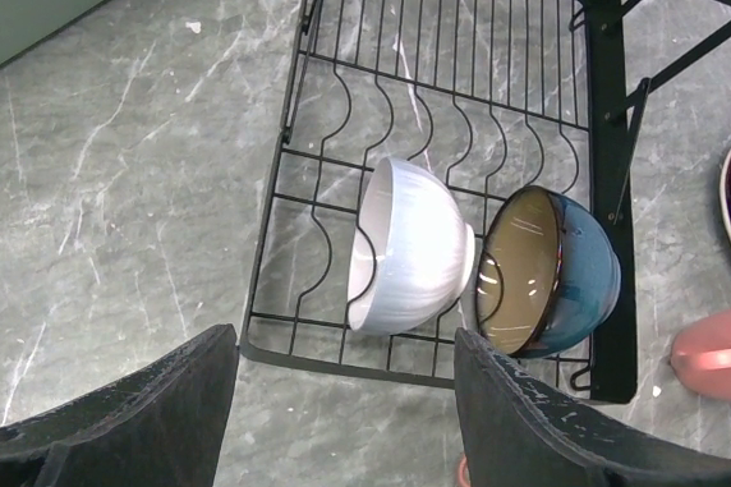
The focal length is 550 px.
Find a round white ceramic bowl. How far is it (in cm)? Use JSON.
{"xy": [418, 252], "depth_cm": 32.1}
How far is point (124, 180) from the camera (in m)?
0.403
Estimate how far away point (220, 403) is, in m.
0.132
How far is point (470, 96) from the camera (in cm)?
50.2
